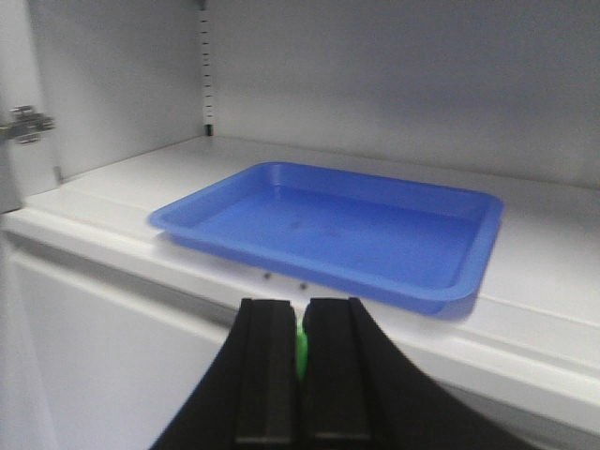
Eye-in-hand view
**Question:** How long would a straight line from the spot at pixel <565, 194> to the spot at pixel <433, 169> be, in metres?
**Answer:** approx 0.189 m

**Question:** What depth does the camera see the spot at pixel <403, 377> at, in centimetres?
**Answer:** About 8.2 cm.

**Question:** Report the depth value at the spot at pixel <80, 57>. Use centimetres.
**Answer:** The camera is 67.8 cm from the spot at pixel <80, 57>.

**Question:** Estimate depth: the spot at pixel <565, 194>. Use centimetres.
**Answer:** Its depth is about 62.9 cm.

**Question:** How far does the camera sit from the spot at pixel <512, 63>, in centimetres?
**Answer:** It's about 65.4 cm away.

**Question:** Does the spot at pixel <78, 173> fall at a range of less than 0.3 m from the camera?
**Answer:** no

